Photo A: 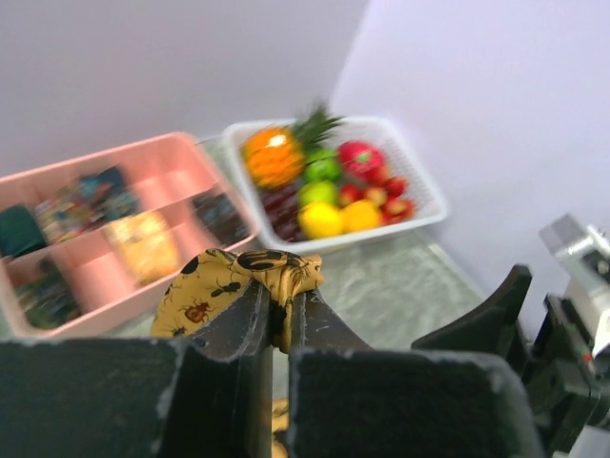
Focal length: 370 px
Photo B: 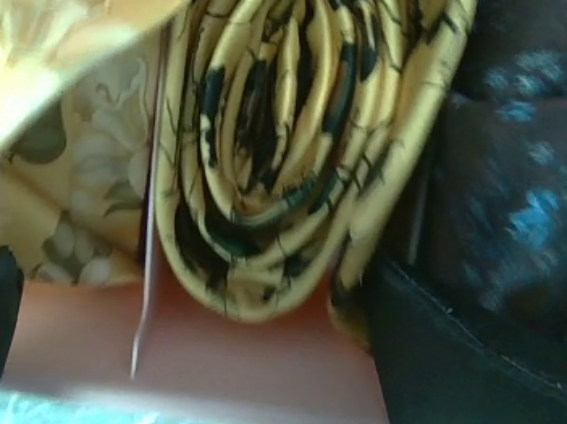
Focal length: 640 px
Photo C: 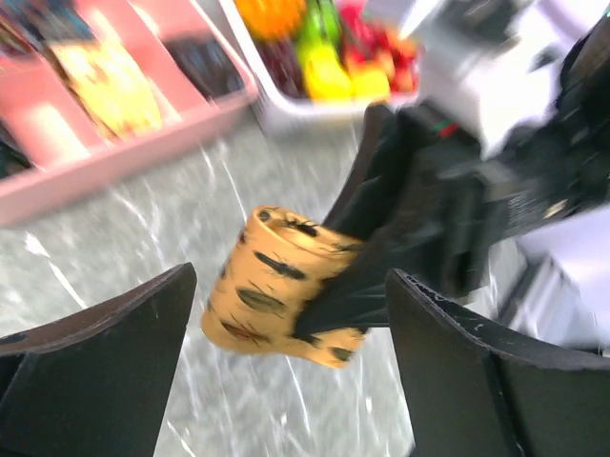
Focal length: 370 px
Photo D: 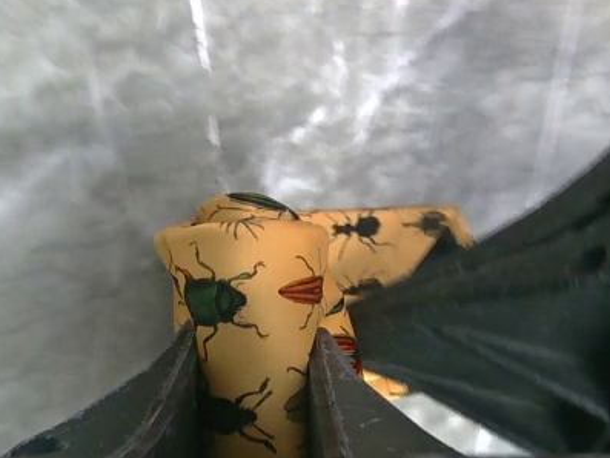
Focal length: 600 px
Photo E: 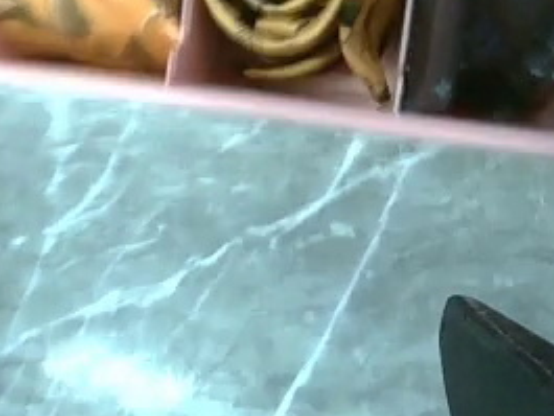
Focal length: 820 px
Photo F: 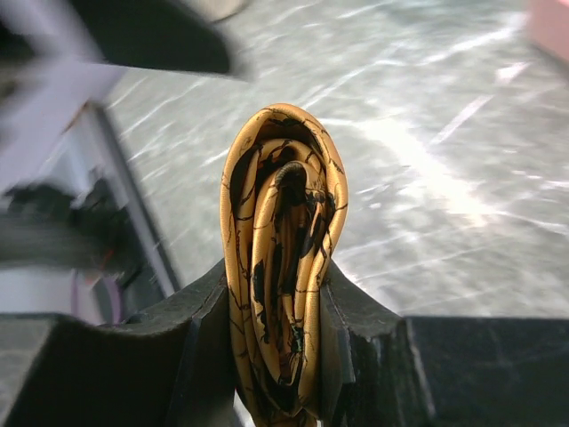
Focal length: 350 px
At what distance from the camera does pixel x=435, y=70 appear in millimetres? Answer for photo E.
204 mm.
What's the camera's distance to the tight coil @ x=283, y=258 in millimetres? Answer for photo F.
106 mm.
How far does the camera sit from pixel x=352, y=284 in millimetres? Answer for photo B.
140 mm.
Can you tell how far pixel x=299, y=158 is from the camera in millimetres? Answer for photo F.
106 mm.
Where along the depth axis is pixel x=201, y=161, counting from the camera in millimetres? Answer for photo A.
596 mm.
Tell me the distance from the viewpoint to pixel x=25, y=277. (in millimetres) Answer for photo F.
674 mm.
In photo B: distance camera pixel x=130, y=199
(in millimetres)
146 mm.
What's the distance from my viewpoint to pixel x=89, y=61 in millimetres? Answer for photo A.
475 mm.
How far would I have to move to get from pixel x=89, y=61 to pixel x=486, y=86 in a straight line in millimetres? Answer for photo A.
584 mm.
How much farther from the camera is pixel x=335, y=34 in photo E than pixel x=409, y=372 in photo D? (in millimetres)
52 mm.
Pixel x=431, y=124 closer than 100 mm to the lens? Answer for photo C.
No.
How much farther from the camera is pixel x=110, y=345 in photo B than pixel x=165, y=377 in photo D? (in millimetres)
43 mm.
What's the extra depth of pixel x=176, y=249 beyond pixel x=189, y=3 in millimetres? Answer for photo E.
80 mm.
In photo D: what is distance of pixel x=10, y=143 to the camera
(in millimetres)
160 mm.
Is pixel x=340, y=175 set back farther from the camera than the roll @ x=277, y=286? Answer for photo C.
Yes.
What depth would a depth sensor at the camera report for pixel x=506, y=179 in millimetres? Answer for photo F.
286 mm.
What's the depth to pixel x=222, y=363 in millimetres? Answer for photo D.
112 mm.
